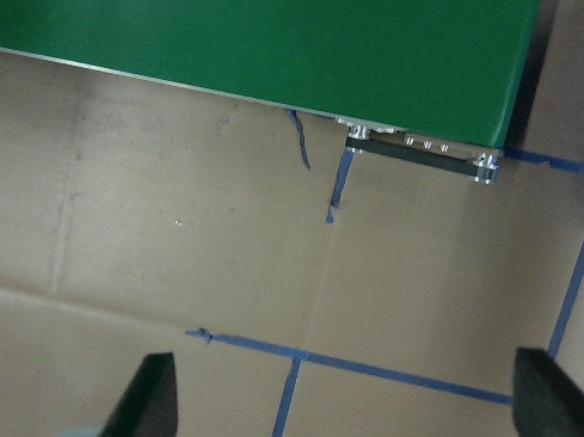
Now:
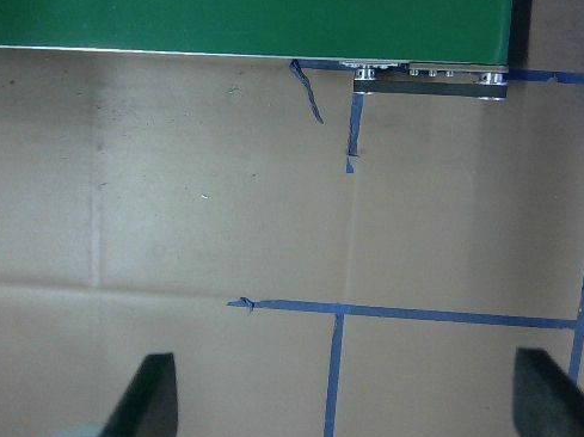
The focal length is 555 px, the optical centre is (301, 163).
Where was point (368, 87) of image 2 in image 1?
[361, 145]
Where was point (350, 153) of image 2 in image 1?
[332, 203]
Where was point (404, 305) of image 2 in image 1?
[362, 360]
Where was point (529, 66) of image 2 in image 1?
[525, 146]
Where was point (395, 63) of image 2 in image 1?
[392, 130]
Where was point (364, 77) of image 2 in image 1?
[359, 134]
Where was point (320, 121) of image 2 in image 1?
[307, 167]
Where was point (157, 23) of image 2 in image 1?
[156, 49]
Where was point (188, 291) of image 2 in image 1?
[147, 315]
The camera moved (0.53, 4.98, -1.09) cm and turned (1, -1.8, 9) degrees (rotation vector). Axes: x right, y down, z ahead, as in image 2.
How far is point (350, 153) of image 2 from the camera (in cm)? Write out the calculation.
Same point in image 1: (332, 203)
Lens distortion: small
Without the rotation = (332, 203) rotated by (-1, 1.8, -9) degrees = (356, 206)
Shift in y = 206 − 153 = 53 px
Pixels from centre = 206 − 163 = 43 px
Depth = (focal length × move down − pixels from centre × move ahead) / shift = (555 × 4.98 − 43 × (-1.09)) / 53 = (2763.9 − (-46.87)) / 53 = 2810.77 / 53 = 53.0 cm
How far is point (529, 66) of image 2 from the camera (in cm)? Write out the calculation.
Same point in image 1: (525, 146)
Lens distortion: small
Without the rotation = (525, 146) rotated by (-1, 1.8, -9) degrees = (540, 119)
Shift in y = 119 − 66 = 53 px
Pixels from centre = 119 − 163 = -44 px
Depth = (focal length × move down − pixels from centre × move ahead) / shift = (555 × 4.98 − (-44) × (-1.09)) / 53 = (2763.9 − 47.96) / 53 = 2715.94 / 53 = 51.2 cm
